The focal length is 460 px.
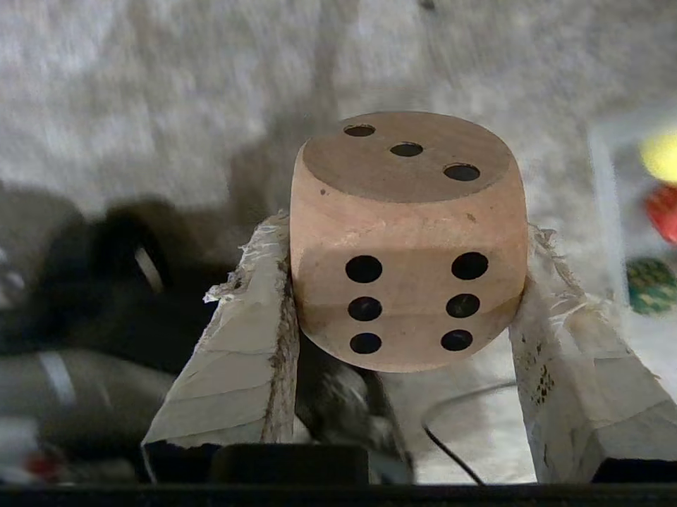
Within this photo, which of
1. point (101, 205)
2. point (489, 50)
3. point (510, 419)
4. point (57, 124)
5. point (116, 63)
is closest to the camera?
point (489, 50)

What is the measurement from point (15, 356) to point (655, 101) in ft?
1.867

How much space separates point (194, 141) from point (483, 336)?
408mm

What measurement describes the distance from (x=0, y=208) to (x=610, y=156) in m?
0.681

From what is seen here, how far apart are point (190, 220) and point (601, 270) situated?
1.603 ft

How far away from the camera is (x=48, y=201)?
1.762 feet

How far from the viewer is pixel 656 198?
45.1cm

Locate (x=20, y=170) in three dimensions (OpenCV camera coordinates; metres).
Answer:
(-0.352, -0.092, 0.516)

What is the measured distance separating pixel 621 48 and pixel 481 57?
0.125 meters

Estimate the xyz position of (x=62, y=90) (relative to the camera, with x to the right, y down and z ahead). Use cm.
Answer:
(-27.3, -16.2, 46.1)

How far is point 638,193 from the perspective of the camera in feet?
1.515

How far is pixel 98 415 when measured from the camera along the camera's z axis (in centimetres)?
33.7

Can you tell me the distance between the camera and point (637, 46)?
0.389 m

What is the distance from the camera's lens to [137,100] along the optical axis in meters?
0.460

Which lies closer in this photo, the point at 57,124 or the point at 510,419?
the point at 57,124

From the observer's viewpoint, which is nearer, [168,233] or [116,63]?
[116,63]

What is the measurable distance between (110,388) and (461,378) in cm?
47.5

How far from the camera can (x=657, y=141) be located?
0.393 m

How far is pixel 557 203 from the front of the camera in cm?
48.0

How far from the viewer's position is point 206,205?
0.521m

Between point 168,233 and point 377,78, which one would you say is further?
point 168,233

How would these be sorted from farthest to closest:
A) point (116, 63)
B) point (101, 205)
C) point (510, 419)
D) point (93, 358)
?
point (510, 419) → point (101, 205) → point (116, 63) → point (93, 358)

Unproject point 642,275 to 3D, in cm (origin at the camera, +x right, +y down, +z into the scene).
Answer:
(34.2, 2.5, 49.0)
